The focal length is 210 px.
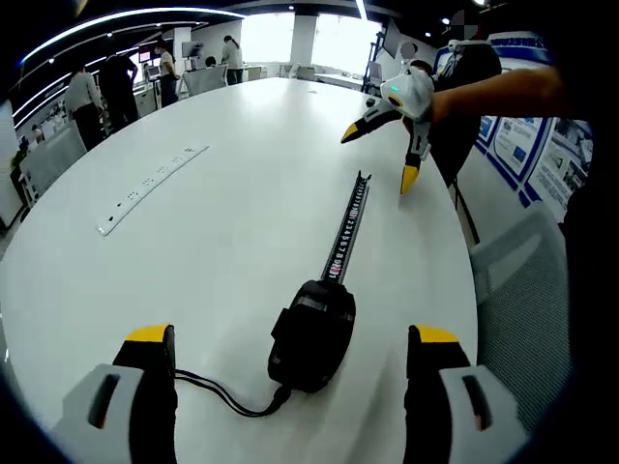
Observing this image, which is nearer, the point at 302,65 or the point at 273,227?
the point at 273,227

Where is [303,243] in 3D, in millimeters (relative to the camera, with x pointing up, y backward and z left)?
(-8, -255, -2)

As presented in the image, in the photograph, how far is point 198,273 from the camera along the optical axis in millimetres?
209

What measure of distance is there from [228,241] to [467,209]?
2.348 meters

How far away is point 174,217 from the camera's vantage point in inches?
10.14

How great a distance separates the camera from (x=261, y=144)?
425 millimetres

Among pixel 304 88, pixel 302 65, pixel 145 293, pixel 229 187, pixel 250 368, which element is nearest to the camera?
pixel 250 368

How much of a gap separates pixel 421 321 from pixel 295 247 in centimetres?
18.1

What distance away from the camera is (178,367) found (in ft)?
0.459

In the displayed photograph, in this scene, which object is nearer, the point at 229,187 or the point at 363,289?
the point at 363,289

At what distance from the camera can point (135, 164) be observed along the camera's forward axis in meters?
0.346

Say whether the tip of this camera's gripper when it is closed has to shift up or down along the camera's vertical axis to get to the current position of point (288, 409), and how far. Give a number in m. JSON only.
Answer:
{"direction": "down", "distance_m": 0.096}

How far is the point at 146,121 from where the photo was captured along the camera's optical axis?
583 millimetres

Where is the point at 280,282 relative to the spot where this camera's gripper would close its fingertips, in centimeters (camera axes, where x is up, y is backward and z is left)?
(0.9, -10.1, 2.6)

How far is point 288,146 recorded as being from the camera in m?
0.430

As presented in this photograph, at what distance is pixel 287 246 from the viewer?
9.82 inches

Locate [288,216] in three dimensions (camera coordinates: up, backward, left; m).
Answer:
(0.029, -0.282, 0.017)

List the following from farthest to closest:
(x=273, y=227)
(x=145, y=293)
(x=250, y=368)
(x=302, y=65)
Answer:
(x=302, y=65) > (x=273, y=227) > (x=145, y=293) > (x=250, y=368)

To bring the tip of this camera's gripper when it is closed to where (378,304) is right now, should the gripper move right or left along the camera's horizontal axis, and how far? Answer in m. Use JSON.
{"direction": "right", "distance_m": 0.084}

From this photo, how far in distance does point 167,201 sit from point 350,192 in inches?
12.06

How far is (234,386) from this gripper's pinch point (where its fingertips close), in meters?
0.103

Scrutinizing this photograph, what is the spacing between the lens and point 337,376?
15.8 centimetres

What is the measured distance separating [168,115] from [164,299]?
2.688 ft

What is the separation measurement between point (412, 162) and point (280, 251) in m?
0.265

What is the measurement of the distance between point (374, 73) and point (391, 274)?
6.550 ft

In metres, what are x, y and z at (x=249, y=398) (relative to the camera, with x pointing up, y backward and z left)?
(-0.145, -0.136, 0.047)

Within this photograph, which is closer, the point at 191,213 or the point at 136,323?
the point at 136,323
